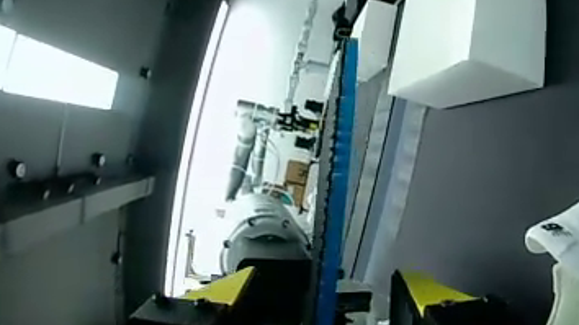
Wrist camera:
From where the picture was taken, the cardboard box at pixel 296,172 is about 4486 millimeters away.
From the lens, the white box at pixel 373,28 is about 1506 millimeters away.
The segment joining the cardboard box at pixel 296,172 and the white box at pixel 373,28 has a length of 3169 millimeters.
